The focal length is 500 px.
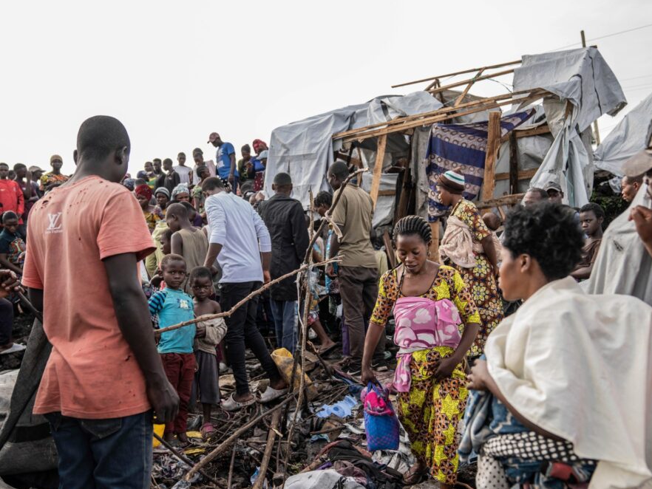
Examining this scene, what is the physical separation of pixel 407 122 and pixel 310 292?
545 cm

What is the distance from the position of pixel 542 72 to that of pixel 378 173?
3.11 meters

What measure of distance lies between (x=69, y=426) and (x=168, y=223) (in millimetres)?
4520

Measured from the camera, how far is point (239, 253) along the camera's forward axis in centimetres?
554

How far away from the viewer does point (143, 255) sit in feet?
6.91

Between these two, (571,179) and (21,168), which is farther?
(21,168)

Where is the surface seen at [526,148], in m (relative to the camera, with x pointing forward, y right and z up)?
(8.35, 3.39, 1.63)

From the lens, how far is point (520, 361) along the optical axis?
1729mm

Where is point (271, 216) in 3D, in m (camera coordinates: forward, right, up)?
(6.55, -0.70, 0.37)

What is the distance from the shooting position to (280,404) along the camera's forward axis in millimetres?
4711

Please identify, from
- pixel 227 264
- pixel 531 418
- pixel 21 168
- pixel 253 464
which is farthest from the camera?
pixel 21 168

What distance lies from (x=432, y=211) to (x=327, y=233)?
184 cm

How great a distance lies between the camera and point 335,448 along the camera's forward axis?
422 centimetres

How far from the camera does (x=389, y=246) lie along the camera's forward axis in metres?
9.15

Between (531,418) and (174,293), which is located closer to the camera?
(531,418)

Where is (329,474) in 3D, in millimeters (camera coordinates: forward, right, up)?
(3542, 25, -1613)

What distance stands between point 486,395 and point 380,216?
7706 millimetres

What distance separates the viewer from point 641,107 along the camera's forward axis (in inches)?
423

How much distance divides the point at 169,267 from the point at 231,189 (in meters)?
7.86

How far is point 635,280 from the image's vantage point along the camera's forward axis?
6.30 feet

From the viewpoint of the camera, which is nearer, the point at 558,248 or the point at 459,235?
the point at 558,248

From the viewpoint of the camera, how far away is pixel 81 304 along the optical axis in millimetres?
2036

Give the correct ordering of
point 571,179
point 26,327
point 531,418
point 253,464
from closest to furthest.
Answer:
point 531,418 < point 253,464 < point 571,179 < point 26,327
